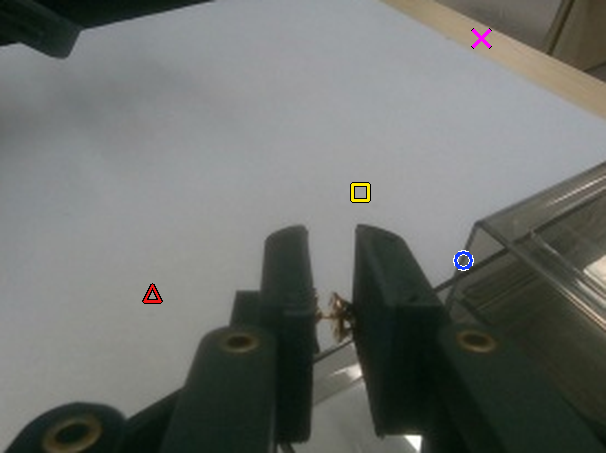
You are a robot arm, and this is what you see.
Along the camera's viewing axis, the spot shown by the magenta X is 0.51m out.
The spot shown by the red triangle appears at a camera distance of 0.25m.
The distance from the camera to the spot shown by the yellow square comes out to 0.31m.
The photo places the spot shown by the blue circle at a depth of 0.15m.
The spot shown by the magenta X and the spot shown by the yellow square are 0.31m apart.
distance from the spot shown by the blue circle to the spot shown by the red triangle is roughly 0.17m
